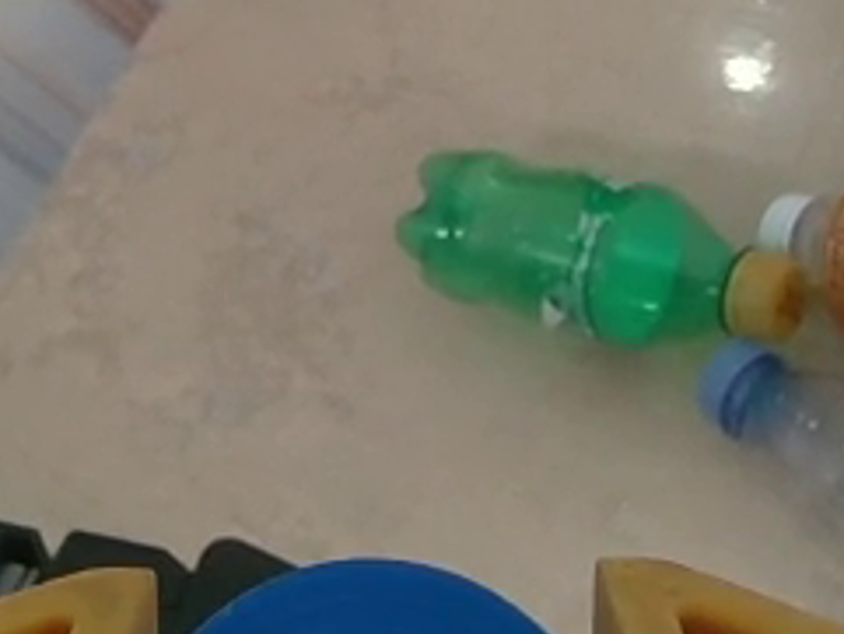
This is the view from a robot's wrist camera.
Question: Width of the green bottle at pixel (600, 260) please. Use a full sentence.
Answer: A gripper closing on the green bottle at pixel (600, 260) needs an opening of about 5.3 cm.

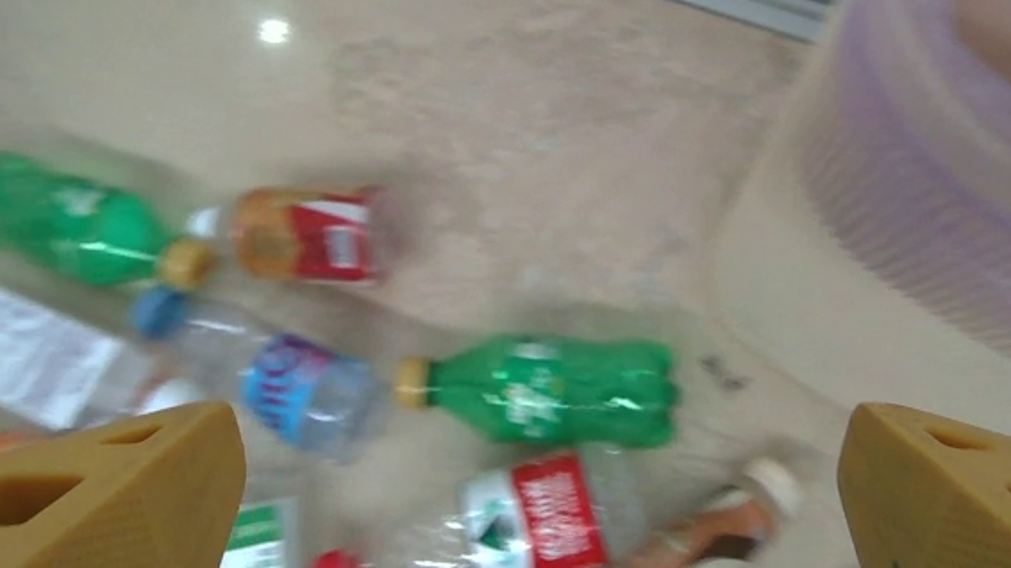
Question: Width of the lime-labelled bottle at pixel (549, 390) please. Use a full sentence.
Answer: A gripper closing on the lime-labelled bottle at pixel (549, 390) needs an opening of about 5.7 cm.

